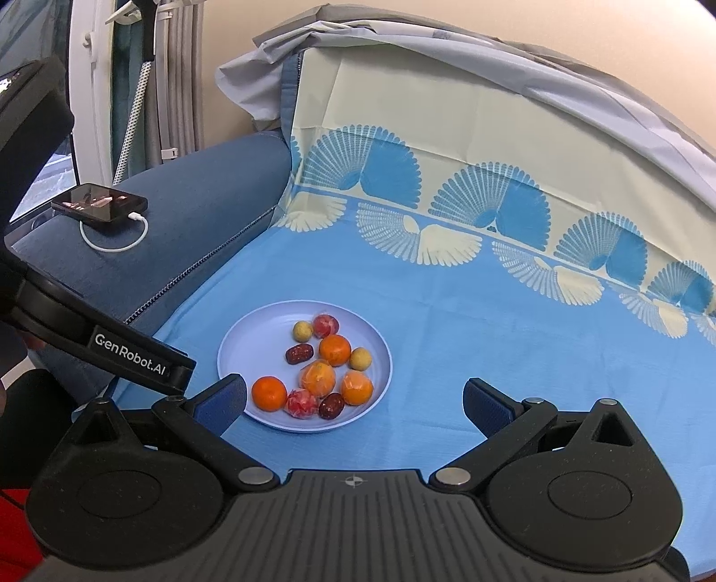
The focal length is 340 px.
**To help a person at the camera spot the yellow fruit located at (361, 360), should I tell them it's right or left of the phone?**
right

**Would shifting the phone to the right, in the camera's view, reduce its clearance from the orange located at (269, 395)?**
yes

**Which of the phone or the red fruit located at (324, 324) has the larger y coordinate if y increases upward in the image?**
the phone

